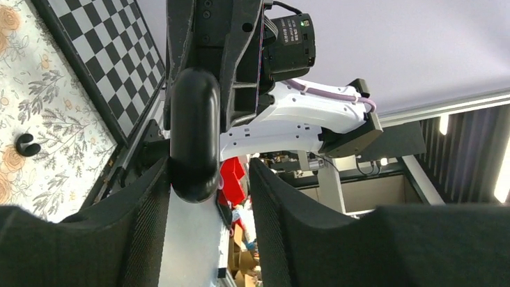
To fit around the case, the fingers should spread 0.9 inches.
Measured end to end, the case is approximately 2.5 inches.
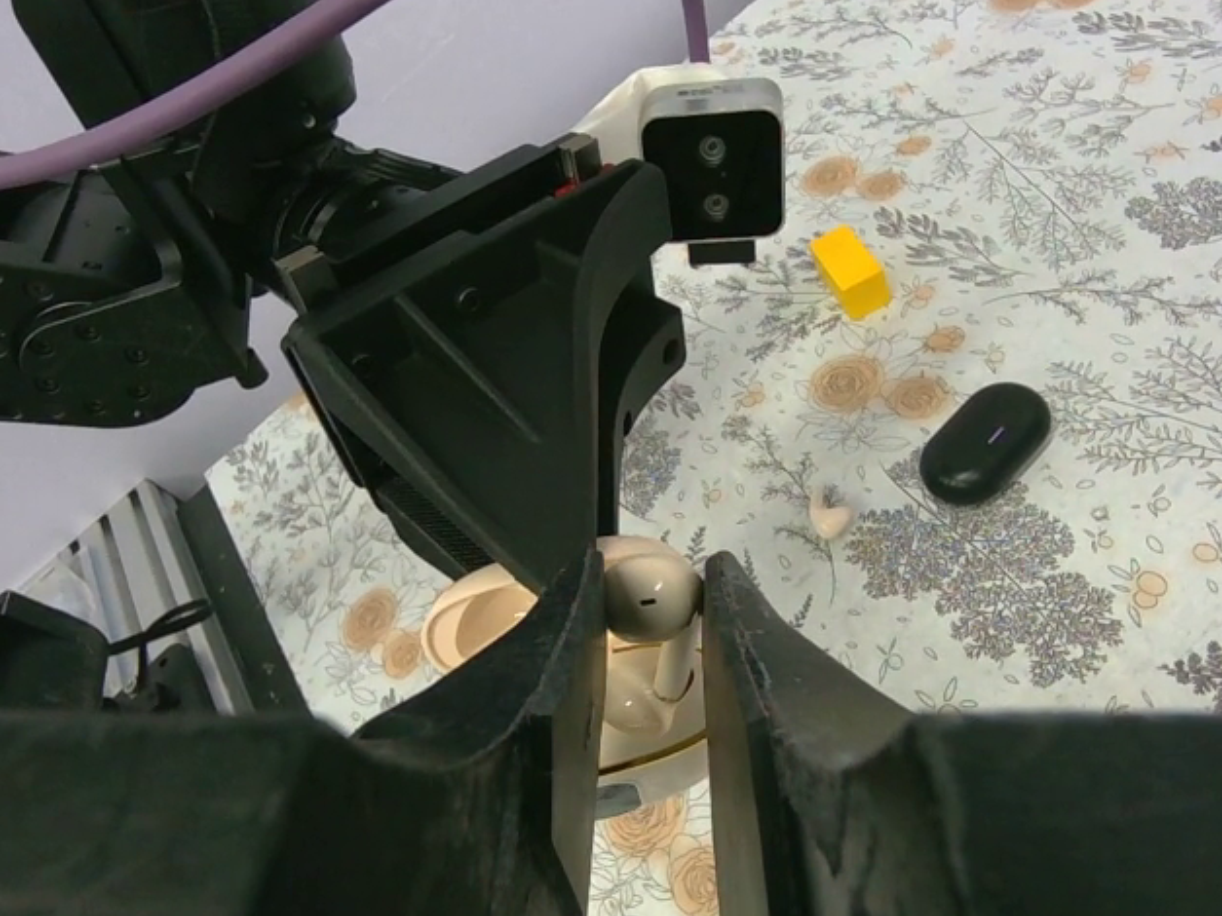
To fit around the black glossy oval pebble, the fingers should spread 1.5 inches.
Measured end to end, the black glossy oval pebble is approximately 2.6 inches.
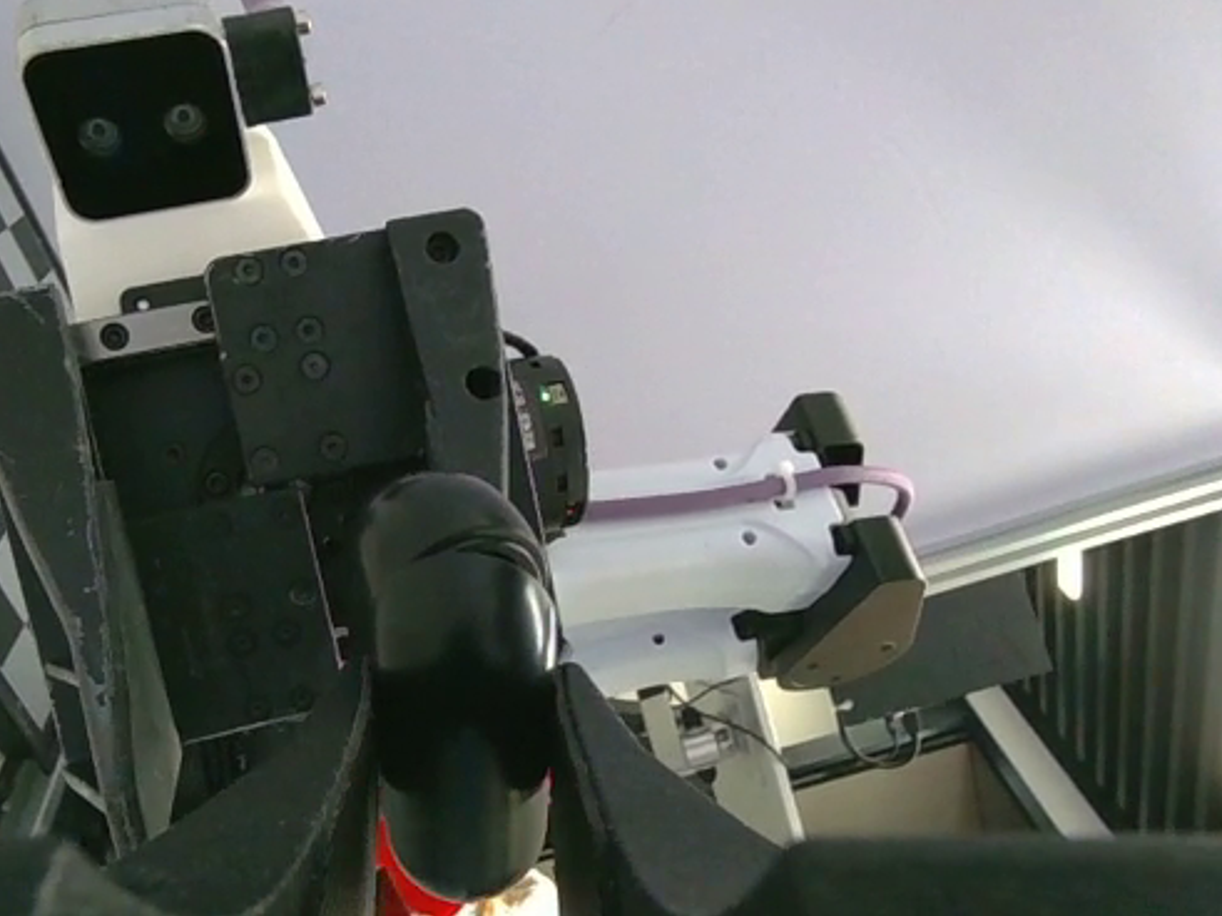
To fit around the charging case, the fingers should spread 0.9 inches.
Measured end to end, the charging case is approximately 2.3 inches.
